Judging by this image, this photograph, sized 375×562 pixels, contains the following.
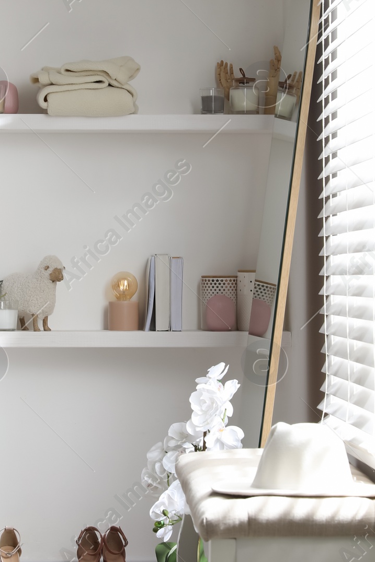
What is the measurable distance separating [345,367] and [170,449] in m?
0.58

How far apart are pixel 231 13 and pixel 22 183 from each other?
0.94 meters

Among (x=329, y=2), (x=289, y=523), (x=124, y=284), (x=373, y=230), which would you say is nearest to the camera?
(x=289, y=523)

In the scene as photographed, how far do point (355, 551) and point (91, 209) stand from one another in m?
1.81

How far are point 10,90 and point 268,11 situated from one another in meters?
0.95

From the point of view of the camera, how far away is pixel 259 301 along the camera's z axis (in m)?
3.09

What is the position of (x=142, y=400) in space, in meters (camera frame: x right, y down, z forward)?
(-0.16, 0.41, 3.47)

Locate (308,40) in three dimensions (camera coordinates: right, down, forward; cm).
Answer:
(33, -66, 273)

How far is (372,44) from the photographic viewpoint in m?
2.30

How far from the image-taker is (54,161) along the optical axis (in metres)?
3.43

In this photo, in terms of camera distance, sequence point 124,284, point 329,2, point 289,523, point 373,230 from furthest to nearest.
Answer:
point 124,284 → point 329,2 → point 373,230 → point 289,523

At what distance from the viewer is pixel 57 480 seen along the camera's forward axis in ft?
11.2

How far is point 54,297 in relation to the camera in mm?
3333

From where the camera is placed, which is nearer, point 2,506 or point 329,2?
point 329,2

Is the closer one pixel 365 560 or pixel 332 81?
pixel 365 560

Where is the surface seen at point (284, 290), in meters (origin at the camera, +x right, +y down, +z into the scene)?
(0.26, 0.03, 2.79)

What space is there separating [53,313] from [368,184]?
1.44 m

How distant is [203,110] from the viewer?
338 cm

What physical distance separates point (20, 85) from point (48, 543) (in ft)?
5.12

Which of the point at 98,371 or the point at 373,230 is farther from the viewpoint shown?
the point at 98,371

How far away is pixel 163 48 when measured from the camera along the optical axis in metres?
3.46

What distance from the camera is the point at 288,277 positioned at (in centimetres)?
290

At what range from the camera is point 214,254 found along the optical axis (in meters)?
3.50
